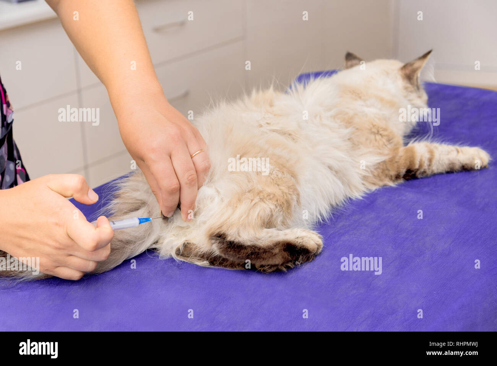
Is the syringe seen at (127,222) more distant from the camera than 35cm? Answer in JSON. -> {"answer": true}
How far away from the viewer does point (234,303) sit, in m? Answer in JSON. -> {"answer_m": 0.800}
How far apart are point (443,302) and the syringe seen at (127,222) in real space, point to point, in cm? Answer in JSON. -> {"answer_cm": 37.6}
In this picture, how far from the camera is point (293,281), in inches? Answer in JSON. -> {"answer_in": 32.9}
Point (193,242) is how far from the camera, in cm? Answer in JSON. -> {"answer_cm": 88.1}
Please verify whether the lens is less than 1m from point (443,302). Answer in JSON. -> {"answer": true}
